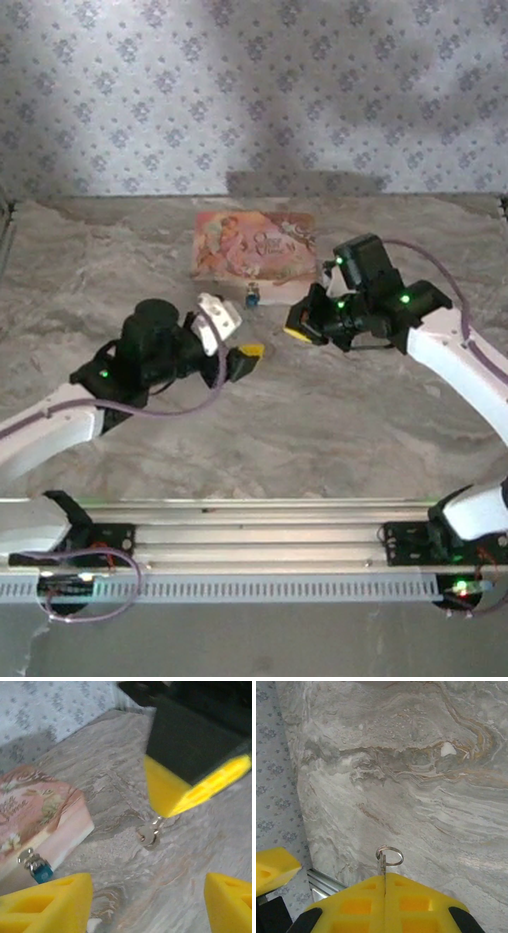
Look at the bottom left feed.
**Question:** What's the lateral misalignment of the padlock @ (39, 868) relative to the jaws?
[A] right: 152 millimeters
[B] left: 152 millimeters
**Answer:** [B]

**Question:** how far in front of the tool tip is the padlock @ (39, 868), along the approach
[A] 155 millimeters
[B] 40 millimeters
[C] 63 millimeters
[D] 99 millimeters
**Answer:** [A]

